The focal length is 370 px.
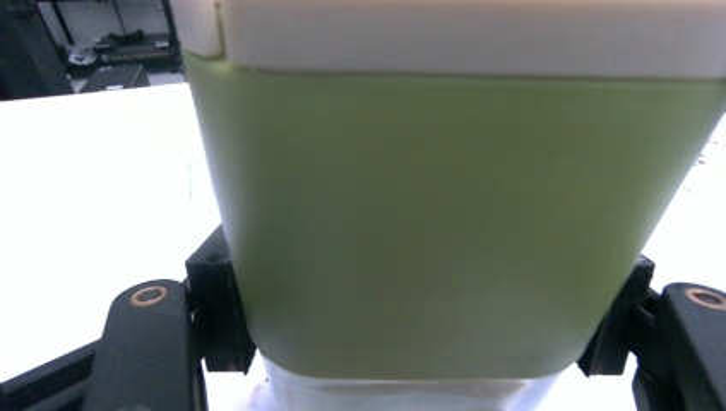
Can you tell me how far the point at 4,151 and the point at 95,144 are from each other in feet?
0.194

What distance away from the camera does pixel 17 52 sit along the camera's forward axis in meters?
1.598

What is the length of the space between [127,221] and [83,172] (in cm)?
7.5

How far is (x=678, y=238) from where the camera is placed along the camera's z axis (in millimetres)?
200

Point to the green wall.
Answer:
(428, 223)

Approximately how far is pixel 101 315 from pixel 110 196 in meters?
0.095

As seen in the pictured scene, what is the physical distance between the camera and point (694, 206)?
223 millimetres

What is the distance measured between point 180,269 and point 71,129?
20.8 cm

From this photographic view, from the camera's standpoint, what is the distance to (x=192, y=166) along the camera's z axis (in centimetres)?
24.9

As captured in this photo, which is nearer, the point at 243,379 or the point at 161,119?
the point at 243,379

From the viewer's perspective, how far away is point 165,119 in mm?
309

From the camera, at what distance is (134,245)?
0.615 ft

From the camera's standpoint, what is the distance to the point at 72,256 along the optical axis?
181 mm

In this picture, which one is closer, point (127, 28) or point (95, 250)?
point (95, 250)

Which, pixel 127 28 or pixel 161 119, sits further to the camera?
pixel 127 28

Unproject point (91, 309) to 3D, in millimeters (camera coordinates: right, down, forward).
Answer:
(-115, 44, 156)

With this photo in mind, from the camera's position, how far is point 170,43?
237.5 centimetres

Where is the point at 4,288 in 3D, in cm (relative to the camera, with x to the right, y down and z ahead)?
(-16.0, 3.7, 16.5)
